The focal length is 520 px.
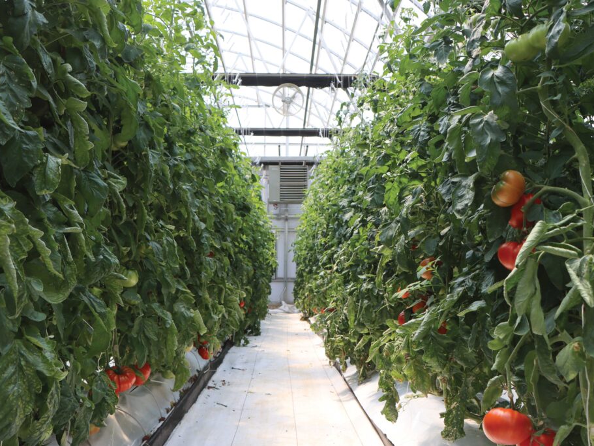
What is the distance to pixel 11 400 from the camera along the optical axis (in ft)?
2.35

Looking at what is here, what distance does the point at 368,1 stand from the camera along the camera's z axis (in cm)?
589

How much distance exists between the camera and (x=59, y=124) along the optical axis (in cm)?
101

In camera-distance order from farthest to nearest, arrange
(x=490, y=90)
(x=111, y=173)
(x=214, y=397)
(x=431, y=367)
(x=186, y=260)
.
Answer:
(x=214, y=397) > (x=186, y=260) > (x=431, y=367) > (x=111, y=173) > (x=490, y=90)

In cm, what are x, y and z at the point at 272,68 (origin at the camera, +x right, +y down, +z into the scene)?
(-41, -256, 870)

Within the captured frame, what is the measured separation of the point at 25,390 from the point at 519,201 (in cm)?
95

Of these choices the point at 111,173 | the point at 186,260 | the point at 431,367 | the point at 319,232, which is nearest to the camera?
the point at 111,173

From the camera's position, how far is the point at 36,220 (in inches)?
33.5

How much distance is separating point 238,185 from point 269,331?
4121 mm

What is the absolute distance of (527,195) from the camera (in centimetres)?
107

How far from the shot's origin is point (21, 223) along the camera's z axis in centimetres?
72

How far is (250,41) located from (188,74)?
5776 millimetres

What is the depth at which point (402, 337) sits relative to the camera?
1729mm

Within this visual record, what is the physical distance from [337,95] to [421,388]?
7742mm

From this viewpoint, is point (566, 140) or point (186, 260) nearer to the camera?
point (566, 140)

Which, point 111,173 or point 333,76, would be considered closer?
point 111,173

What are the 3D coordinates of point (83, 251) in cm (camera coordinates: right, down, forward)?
(-38, 5, 94)

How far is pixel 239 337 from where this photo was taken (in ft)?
19.2

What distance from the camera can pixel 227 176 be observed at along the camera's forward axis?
3.14m

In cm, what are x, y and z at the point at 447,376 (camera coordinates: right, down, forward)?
(46, 46, 159)

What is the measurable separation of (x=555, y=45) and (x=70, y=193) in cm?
90

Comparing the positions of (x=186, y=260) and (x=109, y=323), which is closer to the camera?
(x=109, y=323)

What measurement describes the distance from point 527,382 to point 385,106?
1.62 metres
